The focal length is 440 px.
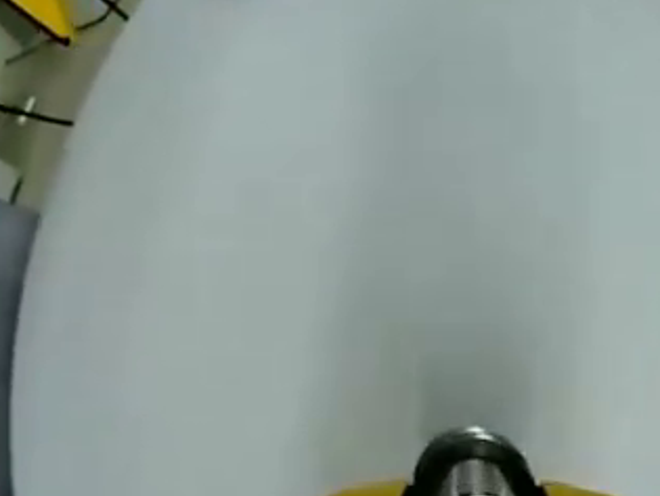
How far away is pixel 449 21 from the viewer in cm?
19.6

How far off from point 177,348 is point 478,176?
0.141 metres

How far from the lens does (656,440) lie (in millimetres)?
113

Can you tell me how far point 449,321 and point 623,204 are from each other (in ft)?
0.273

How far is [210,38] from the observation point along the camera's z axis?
0.240 metres

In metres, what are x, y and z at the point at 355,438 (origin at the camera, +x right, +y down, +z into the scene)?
(0.006, 0.066, 0.145)

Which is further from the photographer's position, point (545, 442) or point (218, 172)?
point (218, 172)

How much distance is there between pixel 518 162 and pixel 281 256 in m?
0.100

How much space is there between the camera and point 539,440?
12.7 cm

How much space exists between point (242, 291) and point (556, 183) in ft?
0.429

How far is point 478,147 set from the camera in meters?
0.168

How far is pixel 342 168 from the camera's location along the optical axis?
0.595 feet

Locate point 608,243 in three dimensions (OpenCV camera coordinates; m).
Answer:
(0.101, -0.003, 0.141)

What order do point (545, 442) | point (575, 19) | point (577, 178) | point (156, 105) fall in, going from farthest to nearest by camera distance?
point (156, 105) → point (575, 19) → point (577, 178) → point (545, 442)

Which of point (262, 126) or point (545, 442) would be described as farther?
point (262, 126)

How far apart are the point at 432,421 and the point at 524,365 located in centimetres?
3.8

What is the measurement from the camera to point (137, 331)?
0.613 feet

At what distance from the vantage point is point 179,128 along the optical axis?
219mm

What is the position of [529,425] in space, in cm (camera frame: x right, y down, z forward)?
(6.5, 6.0, 12.9)

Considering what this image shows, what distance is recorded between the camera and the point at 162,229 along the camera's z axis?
20.0 centimetres

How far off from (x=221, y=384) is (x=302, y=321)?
1.66 inches

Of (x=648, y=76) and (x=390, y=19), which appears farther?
(x=390, y=19)

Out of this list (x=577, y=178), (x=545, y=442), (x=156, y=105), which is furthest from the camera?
(x=156, y=105)
